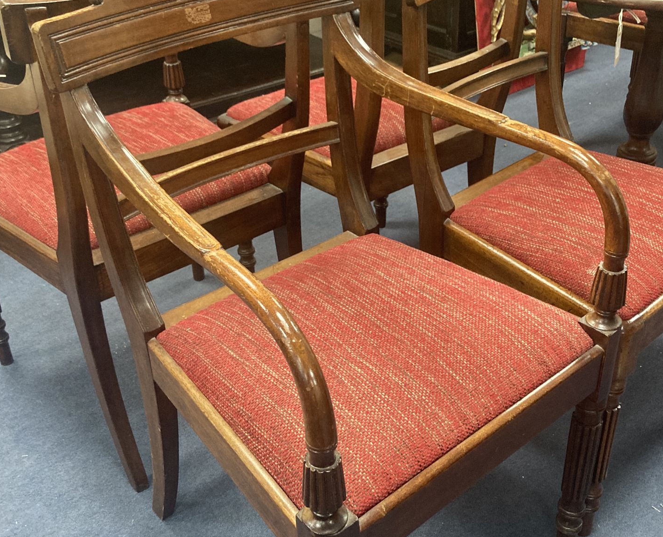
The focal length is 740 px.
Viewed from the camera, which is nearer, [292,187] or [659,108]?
[292,187]

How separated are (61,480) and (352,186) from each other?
2.78 feet

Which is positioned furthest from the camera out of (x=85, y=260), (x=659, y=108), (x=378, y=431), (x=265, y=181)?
(x=659, y=108)

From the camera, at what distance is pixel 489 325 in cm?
106

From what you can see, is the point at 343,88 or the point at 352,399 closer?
the point at 352,399

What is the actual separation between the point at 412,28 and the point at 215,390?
28.3 inches

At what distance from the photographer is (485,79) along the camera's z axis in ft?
4.59

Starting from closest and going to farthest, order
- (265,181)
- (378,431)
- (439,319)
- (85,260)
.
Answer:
(378,431) → (439,319) → (85,260) → (265,181)

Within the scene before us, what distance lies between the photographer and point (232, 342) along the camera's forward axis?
1.07 metres

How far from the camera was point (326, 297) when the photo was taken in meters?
1.13

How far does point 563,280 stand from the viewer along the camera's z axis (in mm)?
1208

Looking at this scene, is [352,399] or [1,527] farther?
[1,527]

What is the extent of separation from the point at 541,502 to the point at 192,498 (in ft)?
2.27

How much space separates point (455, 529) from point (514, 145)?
179cm

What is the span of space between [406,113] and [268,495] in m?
0.74

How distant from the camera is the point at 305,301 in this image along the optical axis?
1.12 metres

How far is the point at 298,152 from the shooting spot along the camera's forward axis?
1312mm

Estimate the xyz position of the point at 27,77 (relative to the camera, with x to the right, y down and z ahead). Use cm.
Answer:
(-47, -30, 117)

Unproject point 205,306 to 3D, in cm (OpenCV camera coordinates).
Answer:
(-21, 6, 121)

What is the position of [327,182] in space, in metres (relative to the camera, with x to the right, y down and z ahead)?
(-0.01, -0.19, 1.66)

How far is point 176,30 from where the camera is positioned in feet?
3.53

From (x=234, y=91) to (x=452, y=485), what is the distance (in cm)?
218

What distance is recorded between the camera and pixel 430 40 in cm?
342
